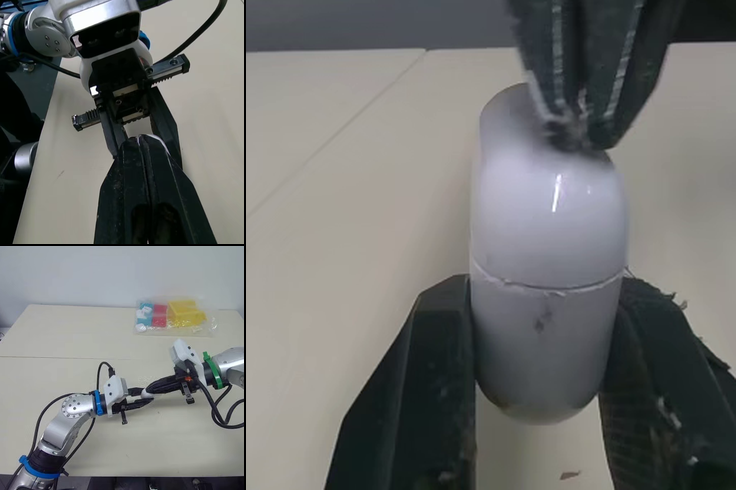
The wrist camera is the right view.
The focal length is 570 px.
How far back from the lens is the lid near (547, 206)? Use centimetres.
6.6 centimetres
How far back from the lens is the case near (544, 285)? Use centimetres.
6.7 centimetres
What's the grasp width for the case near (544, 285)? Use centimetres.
2.0 centimetres
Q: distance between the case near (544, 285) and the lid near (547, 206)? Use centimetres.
0.9 centimetres
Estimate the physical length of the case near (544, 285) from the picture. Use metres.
0.038 metres
